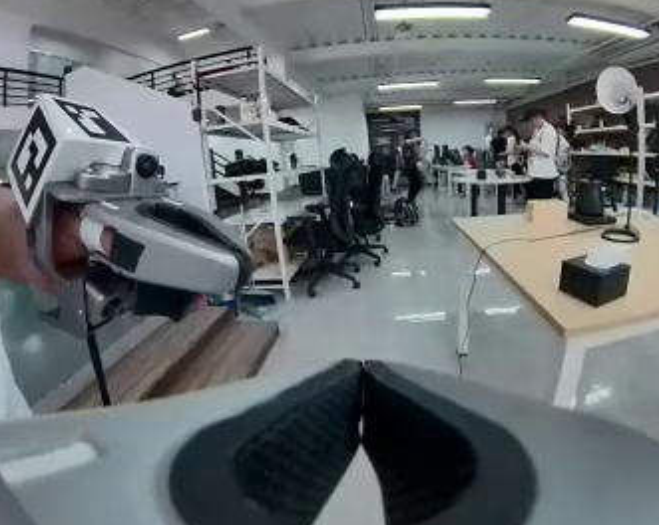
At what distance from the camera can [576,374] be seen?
495 mm

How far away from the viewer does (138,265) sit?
152mm

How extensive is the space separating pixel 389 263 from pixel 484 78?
160.17 inches

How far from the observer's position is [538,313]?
22.01 inches

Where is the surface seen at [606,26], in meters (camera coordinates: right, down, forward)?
(2.944, -2.420, 1.778)

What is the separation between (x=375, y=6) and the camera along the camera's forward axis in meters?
2.18

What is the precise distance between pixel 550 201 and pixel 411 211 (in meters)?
3.31

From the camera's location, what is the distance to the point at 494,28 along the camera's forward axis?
3.00 m

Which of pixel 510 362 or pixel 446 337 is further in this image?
pixel 446 337

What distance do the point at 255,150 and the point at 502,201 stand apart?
4.79 metres

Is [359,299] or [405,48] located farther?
[405,48]

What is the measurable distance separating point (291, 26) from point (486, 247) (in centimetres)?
375.8

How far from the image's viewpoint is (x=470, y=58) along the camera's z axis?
3952 millimetres

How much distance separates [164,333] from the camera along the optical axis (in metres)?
1.74

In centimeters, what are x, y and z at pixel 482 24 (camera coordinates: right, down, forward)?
(202.3, -314.7, 291.2)

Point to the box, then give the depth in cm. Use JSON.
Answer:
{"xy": [596, 281], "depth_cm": 47.4}

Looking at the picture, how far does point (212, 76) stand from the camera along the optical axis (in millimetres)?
2012

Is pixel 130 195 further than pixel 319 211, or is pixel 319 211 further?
pixel 319 211
